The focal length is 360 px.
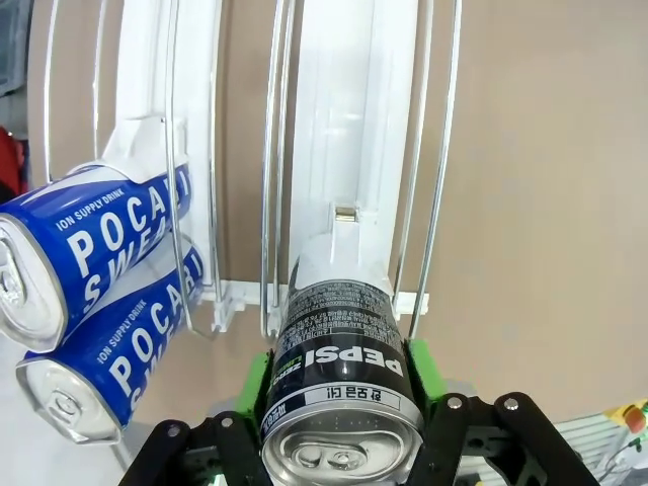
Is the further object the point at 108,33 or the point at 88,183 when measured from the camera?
the point at 108,33

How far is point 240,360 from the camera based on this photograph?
0.901ft

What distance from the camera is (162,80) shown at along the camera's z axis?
0.614 ft

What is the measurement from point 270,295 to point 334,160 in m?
0.100

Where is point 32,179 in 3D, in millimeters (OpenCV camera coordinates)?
(-230, -63, 211)

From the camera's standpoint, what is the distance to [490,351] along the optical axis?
0.275 m

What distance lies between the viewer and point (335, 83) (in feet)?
0.628

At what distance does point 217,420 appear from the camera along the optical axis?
3.91 inches

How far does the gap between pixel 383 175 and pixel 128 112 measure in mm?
166

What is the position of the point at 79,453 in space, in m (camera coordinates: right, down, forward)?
(-1.252, 0.953, 1.333)

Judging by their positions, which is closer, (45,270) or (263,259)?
(45,270)

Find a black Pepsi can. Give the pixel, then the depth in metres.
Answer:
(339, 380), 0.103 metres

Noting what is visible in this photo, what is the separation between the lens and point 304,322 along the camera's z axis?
134 millimetres

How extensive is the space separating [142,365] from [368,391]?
3.95 inches

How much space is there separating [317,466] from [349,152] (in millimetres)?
166

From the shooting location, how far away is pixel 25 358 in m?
0.104

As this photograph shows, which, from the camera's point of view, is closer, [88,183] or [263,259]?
[88,183]

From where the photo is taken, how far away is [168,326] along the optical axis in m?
0.171
